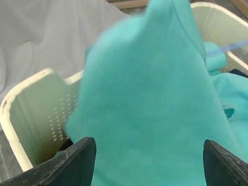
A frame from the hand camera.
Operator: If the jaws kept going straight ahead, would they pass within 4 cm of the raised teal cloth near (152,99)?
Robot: No.
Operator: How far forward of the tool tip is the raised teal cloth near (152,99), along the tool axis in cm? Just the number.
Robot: 11.0
